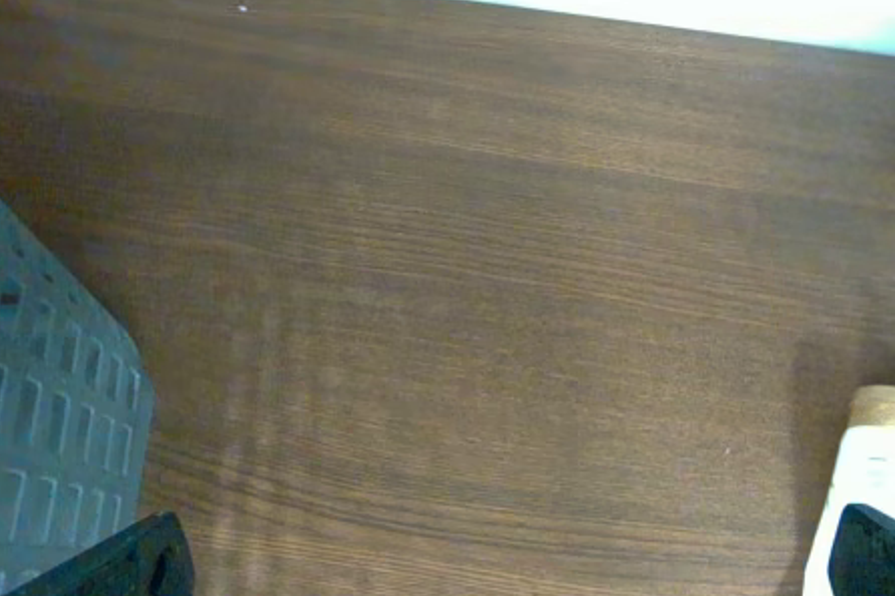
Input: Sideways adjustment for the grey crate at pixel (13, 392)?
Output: left by 20.6 centimetres
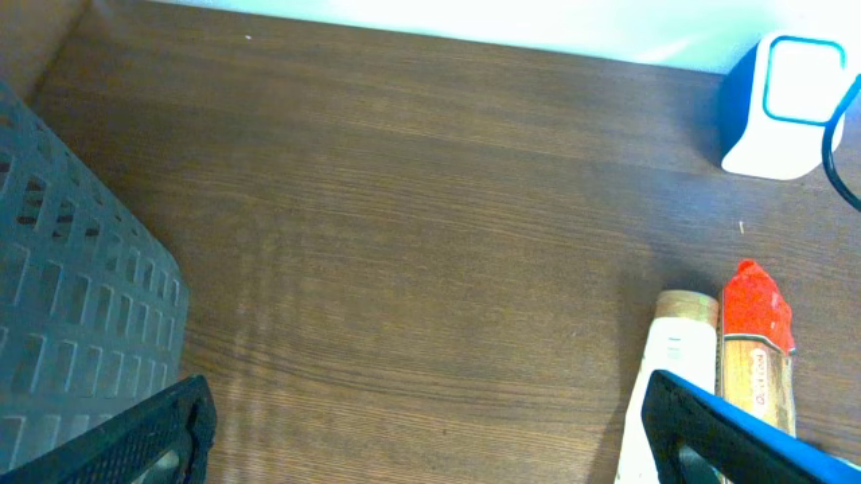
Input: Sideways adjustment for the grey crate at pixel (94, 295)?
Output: left by 20.6 centimetres
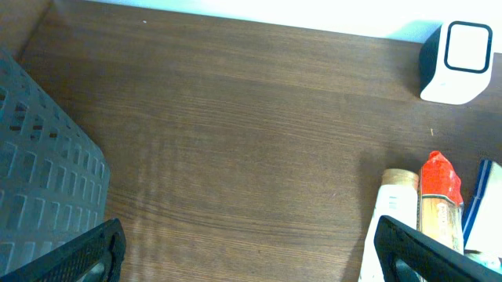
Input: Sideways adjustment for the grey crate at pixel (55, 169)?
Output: left by 20.6 centimetres
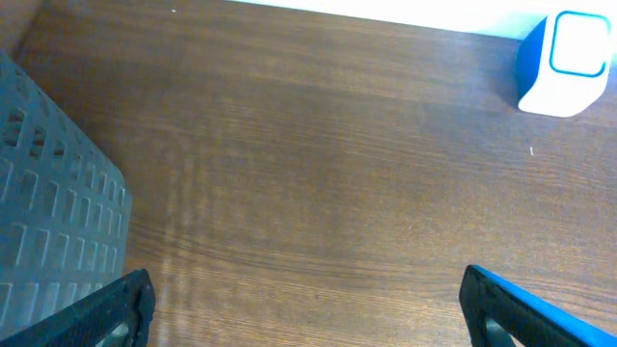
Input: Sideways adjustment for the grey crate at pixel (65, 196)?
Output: left by 20.9 centimetres
